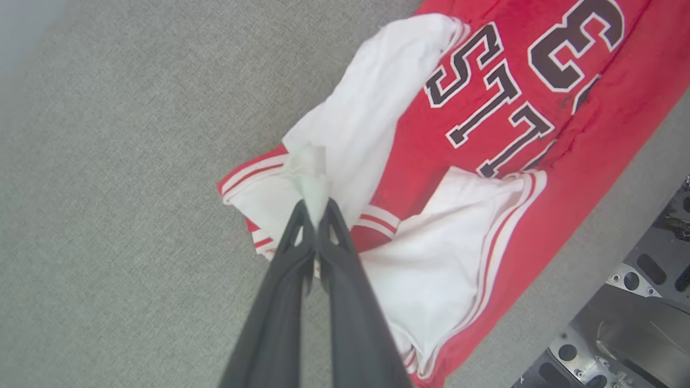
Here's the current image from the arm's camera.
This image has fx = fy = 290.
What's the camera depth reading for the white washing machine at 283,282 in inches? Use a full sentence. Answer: I can't find the white washing machine in this picture.
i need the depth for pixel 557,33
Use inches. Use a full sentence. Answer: Measured from the camera, pixel 557,33 is 8.3 inches away.
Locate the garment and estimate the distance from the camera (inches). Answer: 486,160, 8.4 inches
